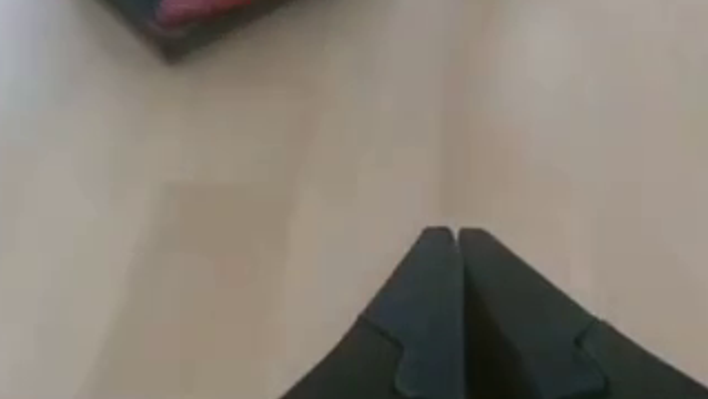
1. So how far is pixel 551,295 from pixel 396,131?
1) 43.8 centimeters
2) 18.3 centimeters
3) 67.9 centimeters
4) 28.3 centimeters
2
2. Say whether pixel 63,300 sits closer to the lens than pixel 449,346 does.
1) Yes
2) No
2
3. Compared to pixel 504,311, how much farther from the lens is pixel 478,23?
1) 22.2 centimeters
2) 39.3 centimeters
1
4. Which would the camera see as farther away: pixel 551,295 or pixel 396,131?
1) pixel 396,131
2) pixel 551,295
1
5. Work out how far pixel 527,209 is from the camera's viewpoint.
1) 8.4 centimeters
2) 11.8 centimeters
3) 23.4 centimeters
4) 16.6 centimeters
3
6. What distance separates pixel 527,209 from pixel 504,311?
1) 16.2 centimeters
2) 9.6 centimeters
1
